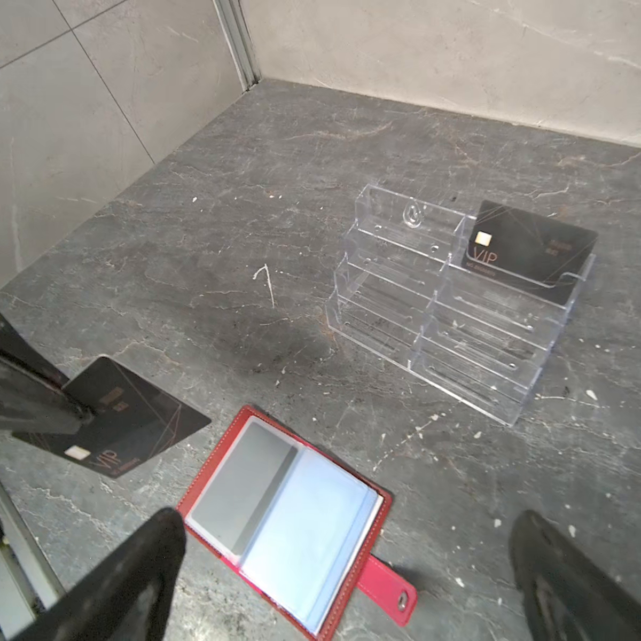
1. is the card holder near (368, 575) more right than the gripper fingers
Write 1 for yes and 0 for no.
1
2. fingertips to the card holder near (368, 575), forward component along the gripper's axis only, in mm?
approximately 94 millimeters
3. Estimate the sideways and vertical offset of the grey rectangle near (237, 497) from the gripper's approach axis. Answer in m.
0.091 meters to the left, then 0.173 meters down
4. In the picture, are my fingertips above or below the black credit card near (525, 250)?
below
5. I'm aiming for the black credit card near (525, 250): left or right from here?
right
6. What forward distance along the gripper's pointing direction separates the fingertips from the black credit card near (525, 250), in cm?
approximately 21.6 centimeters
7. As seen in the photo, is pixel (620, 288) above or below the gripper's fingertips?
above
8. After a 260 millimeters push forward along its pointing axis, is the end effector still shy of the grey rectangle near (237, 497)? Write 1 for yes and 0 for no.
0
